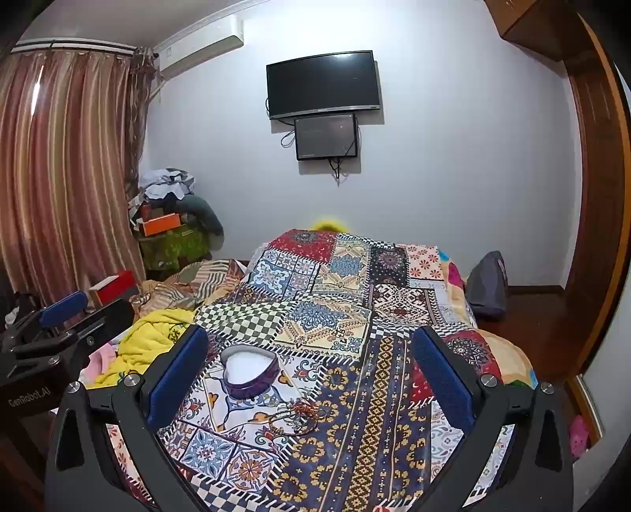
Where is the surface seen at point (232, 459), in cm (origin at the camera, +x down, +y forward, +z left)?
(25.3, 22.3, 9.5)

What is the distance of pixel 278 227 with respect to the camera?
1.78 metres

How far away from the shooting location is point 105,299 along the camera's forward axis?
94.0 cm

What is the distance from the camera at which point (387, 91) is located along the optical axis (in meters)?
1.22

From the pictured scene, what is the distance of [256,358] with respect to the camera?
1.291ft

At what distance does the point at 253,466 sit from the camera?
0.21m

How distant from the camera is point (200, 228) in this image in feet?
5.91

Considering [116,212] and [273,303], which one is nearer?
[273,303]

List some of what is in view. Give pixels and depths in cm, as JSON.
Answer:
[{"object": "dark bag", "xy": [487, 284], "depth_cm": 124.3}]

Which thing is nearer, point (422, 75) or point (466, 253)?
point (422, 75)

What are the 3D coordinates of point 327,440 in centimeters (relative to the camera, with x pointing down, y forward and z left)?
(23.8, 25.7, -2.8)

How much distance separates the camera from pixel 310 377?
37.8cm

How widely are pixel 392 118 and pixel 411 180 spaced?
42.2cm

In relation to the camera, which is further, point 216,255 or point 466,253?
point 216,255

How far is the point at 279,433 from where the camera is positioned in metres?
0.27

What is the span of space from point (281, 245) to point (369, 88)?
1.14 metres

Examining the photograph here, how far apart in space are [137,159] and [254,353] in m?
2.26

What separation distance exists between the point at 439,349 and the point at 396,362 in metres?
0.33
